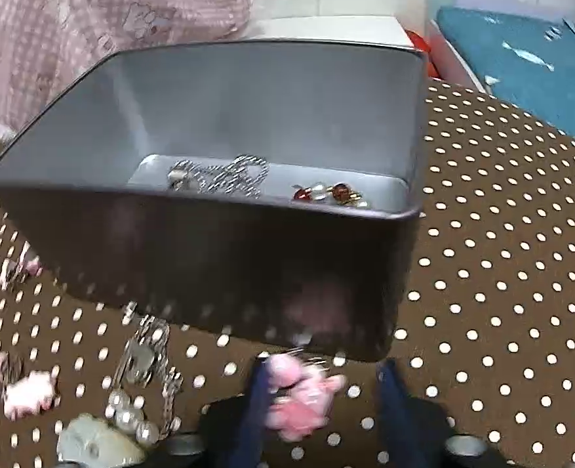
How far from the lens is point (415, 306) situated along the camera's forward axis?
0.140 m

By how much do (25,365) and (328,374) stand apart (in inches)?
4.91

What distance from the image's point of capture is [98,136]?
0.169m

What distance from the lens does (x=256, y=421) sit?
0.299ft

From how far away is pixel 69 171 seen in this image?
0.154m

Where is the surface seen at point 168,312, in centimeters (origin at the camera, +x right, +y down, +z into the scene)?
(-4.3, 2.7, 14.0)

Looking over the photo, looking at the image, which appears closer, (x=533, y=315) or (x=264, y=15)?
(x=533, y=315)

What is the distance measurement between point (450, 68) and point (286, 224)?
45.69 inches

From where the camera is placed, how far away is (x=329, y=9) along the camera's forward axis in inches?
49.28

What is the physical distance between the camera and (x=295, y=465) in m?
0.107

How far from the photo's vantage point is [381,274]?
92 millimetres

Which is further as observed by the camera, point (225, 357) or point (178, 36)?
point (178, 36)

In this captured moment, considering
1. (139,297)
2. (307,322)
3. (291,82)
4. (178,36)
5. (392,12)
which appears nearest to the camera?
(307,322)

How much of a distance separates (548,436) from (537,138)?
177mm

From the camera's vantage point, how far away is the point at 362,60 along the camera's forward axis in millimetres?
144

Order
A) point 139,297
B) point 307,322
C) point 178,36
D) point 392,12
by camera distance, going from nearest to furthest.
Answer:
point 307,322
point 139,297
point 178,36
point 392,12

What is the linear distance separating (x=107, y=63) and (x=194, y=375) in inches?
5.60

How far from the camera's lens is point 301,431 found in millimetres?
114

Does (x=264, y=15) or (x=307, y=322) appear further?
(x=264, y=15)

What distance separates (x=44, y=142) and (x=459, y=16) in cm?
135.1

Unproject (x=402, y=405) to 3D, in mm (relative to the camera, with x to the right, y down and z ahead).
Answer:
(27, 40, 86)

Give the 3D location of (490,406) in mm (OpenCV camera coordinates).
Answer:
(66, 55, 111)

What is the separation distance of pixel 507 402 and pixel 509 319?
1.30 inches
